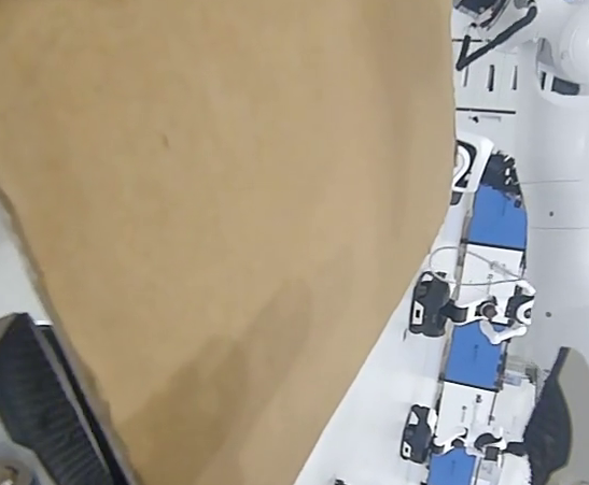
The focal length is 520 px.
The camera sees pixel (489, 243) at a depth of 20.0 feet.
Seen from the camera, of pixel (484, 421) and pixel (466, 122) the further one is pixel (484, 421).
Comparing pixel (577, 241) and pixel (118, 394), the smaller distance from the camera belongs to pixel (118, 394).
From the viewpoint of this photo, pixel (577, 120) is 1.7 feet away.
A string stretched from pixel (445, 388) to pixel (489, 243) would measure 6.1 feet.
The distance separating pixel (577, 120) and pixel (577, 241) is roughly 0.4 feet.
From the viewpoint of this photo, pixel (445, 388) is 20.6 feet away.
